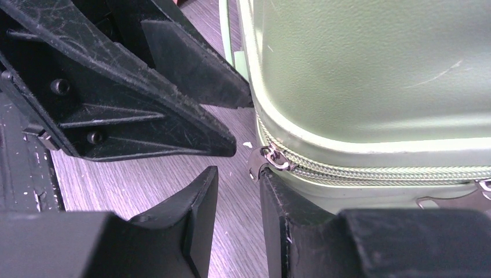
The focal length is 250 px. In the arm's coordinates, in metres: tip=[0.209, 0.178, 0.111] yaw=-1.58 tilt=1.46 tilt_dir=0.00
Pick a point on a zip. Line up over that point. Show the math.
Zip: at (271, 156)
Spot straight below the gripper: (237, 172)
Gap right in the image ~ 0.018 m
Gap up in the image ~ -0.011 m (measured in the arm's xy plane; from this camera angle, the point appears above the landing spot)
Image right, in the arm's axes = (cos(yaw), sin(yaw)) = (cos(-1.58), sin(-1.58)) = (-0.009, -1.000)
Image up, in the arm's axes = (-sin(yaw), cos(yaw)) = (1.000, -0.009)
Move = gap right * image right + gap up * image up = 0.018 * (-0.009, -1.000) + (-0.011) * (1.000, -0.009) = (-0.011, -0.018) m
Goal = tip + move = (0.209, 0.178) + (-0.011, -0.018) = (0.198, 0.160) m
Distance to move = sqrt((-0.011)**2 + (-0.018)**2) = 0.021 m
Lined up before moving (within 0.02 m)? 0.021 >= 0.02, so no
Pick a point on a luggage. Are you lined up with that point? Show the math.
Luggage: at (370, 69)
Spot straight below the gripper: (237, 172)
Gap right in the image ~ 0.044 m
Gap up in the image ~ -0.012 m (measured in the arm's xy plane; from this camera angle, the point appears above the landing spot)
Image right, in the arm's axes = (cos(yaw), sin(yaw)) = (cos(-1.58), sin(-1.58)) = (-0.009, -1.000)
Image up, in the arm's axes = (-sin(yaw), cos(yaw)) = (1.000, -0.009)
Move = gap right * image right + gap up * image up = 0.044 * (-0.009, -1.000) + (-0.012) * (1.000, -0.009) = (-0.012, -0.044) m
Goal = tip + move = (0.209, 0.178) + (-0.012, -0.044) = (0.197, 0.134) m
Distance to move = sqrt((-0.012)**2 + (-0.044)**2) = 0.046 m
Lined up (within 0.02 m)? 0.046 >= 0.02, so no
